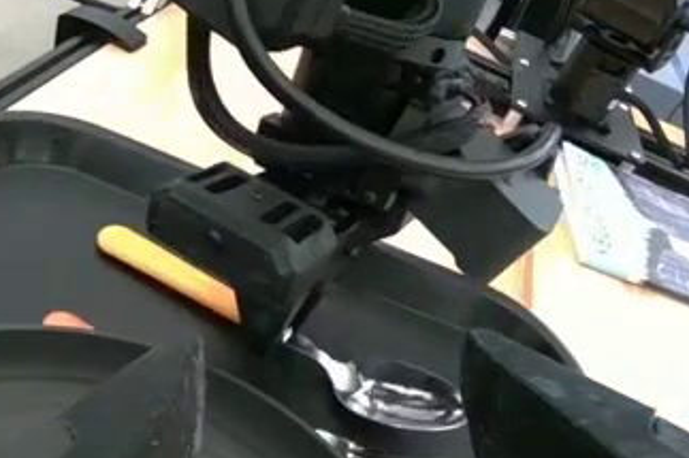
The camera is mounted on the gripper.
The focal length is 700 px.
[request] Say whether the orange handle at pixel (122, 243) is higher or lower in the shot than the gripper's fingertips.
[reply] higher
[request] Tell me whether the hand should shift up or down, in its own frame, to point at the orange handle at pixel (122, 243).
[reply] down
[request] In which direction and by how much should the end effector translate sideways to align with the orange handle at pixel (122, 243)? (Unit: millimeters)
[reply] left: 85 mm
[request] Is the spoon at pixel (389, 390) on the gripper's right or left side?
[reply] right
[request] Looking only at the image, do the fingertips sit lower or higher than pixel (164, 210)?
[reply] lower
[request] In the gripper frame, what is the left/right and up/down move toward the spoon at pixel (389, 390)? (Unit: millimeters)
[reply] right: 42 mm / down: 128 mm
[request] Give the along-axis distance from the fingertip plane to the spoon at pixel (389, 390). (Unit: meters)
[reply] 0.184 m
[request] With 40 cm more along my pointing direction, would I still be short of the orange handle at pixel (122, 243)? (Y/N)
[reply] N
